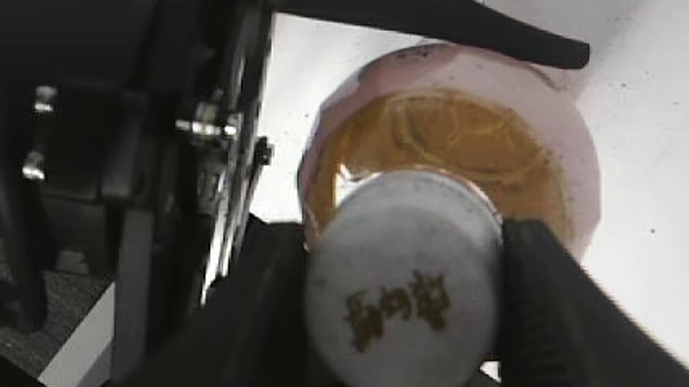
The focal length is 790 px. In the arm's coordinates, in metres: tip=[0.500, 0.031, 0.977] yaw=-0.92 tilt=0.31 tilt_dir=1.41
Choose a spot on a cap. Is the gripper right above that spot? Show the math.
Cap: at (402, 305)
Going straight down, the gripper lands at: (407, 281)
Error right in the image ≈ 0.002 m
Error up in the image ≈ 0.003 m
Image right, in the arm's axes = (cos(yaw), sin(yaw)) = (cos(-0.92), sin(-0.92)) = (0.606, -0.796)
Image up, in the arm's axes = (-sin(yaw), cos(yaw)) = (0.796, 0.606)
Move = error right × image right + error up × image up = 0.002 × (0.606, -0.796) + 0.003 × (0.796, 0.606) = (0.004, 0.000) m
Goal = tip + move = (0.500, 0.031) + (0.004, 0.000) = (0.504, 0.031) m
Distance to move = √(0.004² + 0.000²) = 0.004 m
Lined up (within 0.02 m)? 0.004 < 0.02, so yes
